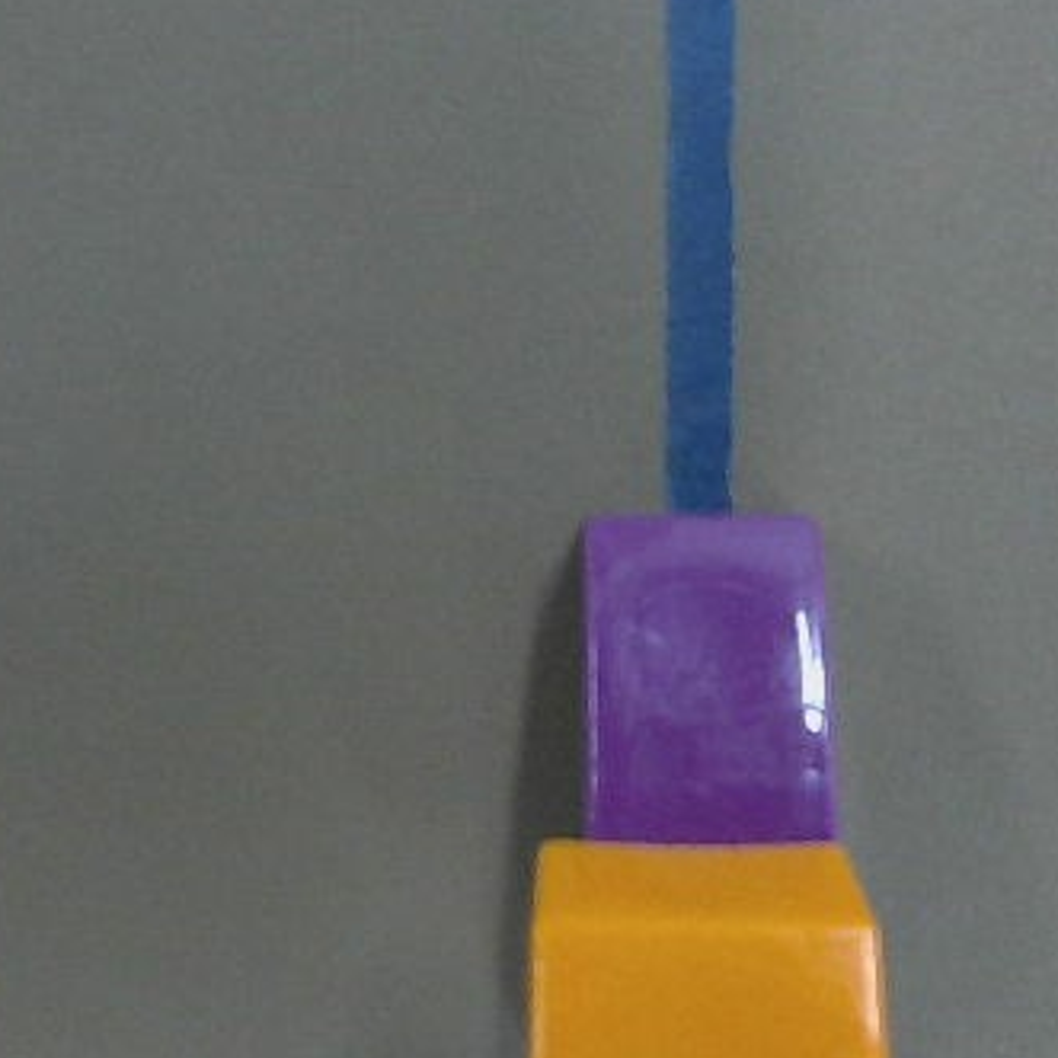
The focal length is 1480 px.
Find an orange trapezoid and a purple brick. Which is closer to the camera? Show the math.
Orange trapezoid: at (698, 1046), depth ≈ 13.4 cm
Purple brick: at (704, 676), depth ≈ 18.9 cm
Compare the depths: 13.4 < 18.9
Closer: orange trapezoid
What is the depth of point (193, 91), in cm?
21.3
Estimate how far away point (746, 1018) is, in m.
0.14
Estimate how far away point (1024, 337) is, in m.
0.21
